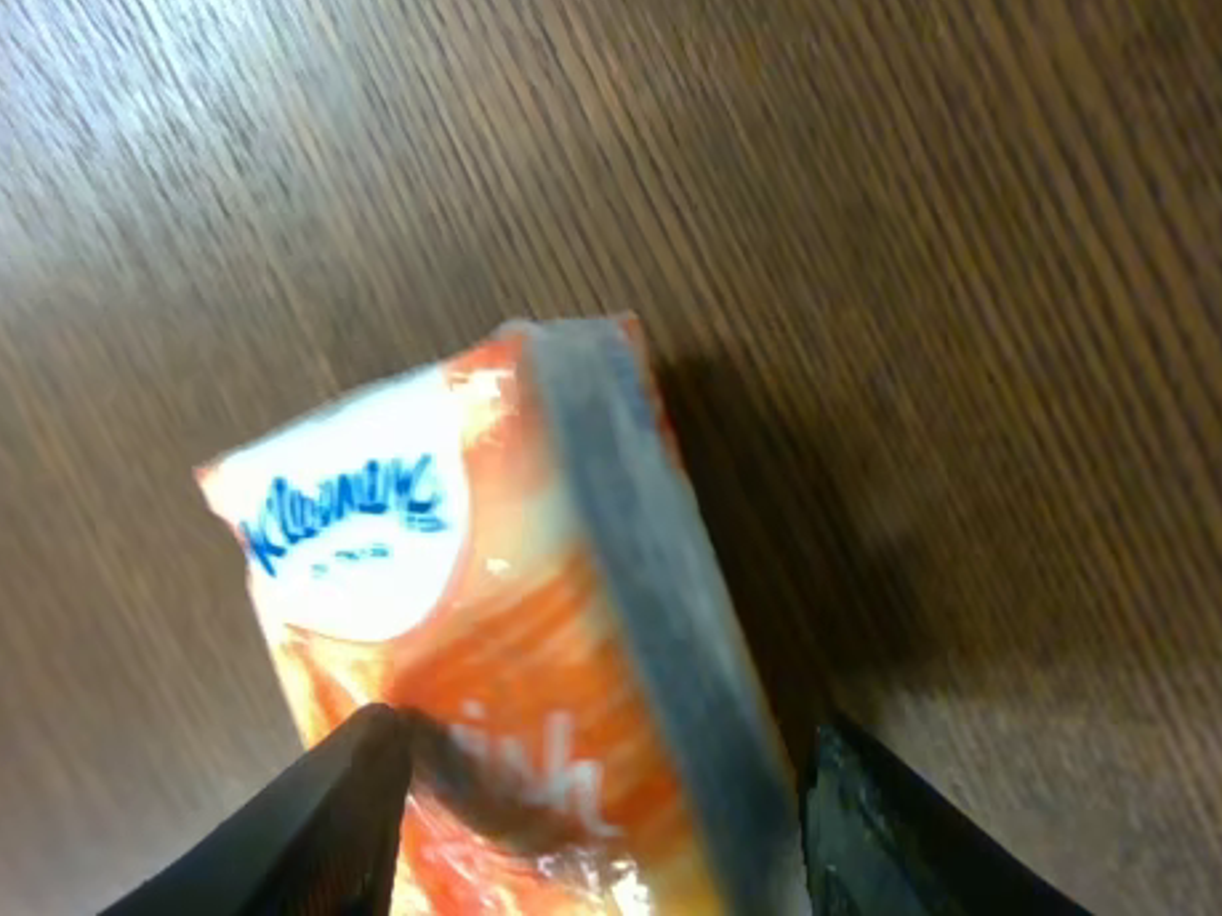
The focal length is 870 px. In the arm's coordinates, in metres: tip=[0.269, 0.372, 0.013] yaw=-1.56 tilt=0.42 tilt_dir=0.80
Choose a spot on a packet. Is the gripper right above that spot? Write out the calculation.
Packet: pixel (485, 584)
Spot straight below the gripper: (597, 751)
Offset right in the image ≈ -0.005 m
Offset up in the image ≈ 0.023 m
Image right, in the arm's axes = (cos(yaw), sin(yaw)) = (cos(-1.56), sin(-1.56)) = (0.011, -1.000)
Image up, in the arm's axes = (-sin(yaw), cos(yaw)) = (1.000, 0.011)
Move = offset right · image right + offset up · image up = -0.005 · (0.011, -1.000) + 0.023 · (1.000, 0.011) = (0.023, 0.005) m
New position = tip + move = (0.269, 0.372) + (0.023, 0.005) = (0.292, 0.377) m
Distance to move = √(0.023² + 0.005²) = 0.024 m
Lined up (within 0.02 m)? 0.024 ≥ 0.02, so no
